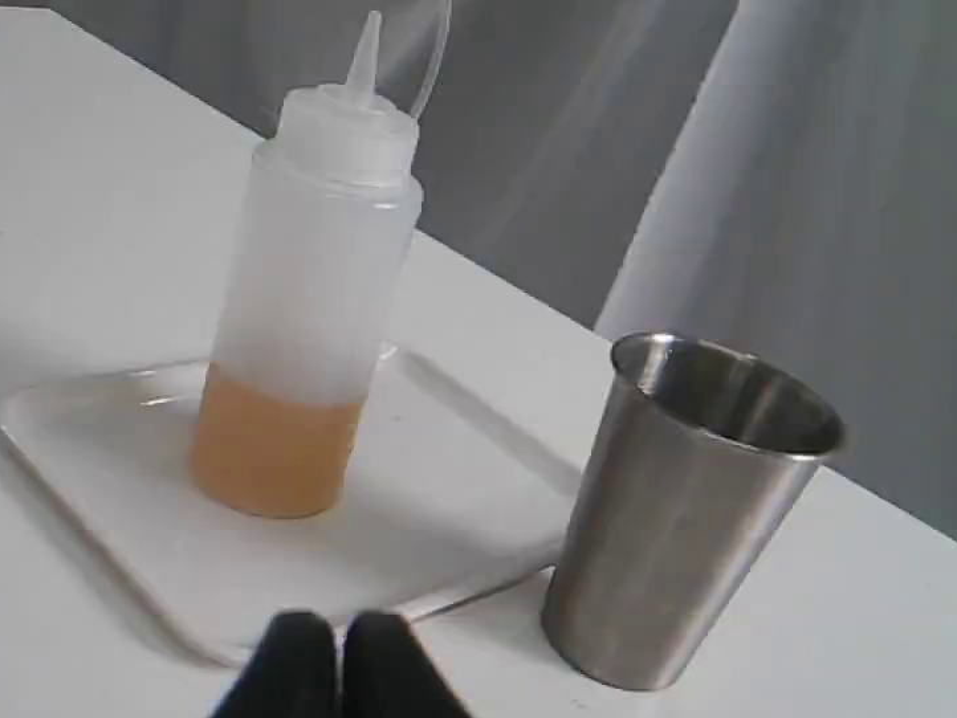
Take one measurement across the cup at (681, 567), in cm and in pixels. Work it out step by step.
True span ≈ 14.2 cm
Edge pixels: (649, 691), (738, 353)
Apparent span = √((738 - 649)² + (691 - 353)²) = 350 px
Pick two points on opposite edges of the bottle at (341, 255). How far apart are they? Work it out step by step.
True span ≈ 6.7 cm
Edge pixels: (237, 234), (400, 268)
Apparent span = √((400 - 237)² + (268 - 234)²) = 167 px
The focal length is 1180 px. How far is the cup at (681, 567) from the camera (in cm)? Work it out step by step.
Distance = focal length · true span / apparent span = 1180 · 14.2 / 350 = 47.9 cm
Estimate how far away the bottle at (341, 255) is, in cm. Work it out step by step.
Distance = focal length · true span / apparent span = 1180 · 6.7 / 167 = 47.3 cm
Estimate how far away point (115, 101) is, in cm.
96.6
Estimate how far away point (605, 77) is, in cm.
140.4
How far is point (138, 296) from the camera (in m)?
0.672
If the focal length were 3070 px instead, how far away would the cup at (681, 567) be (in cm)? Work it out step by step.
Distance = focal length · true span / apparent span = 3070 · 14.2 / 350 = 124.6 cm
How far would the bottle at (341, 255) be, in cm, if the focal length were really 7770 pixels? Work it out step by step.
Distance = focal length · true span / apparent span = 7770 · 6.7 / 167 = 311.7 cm
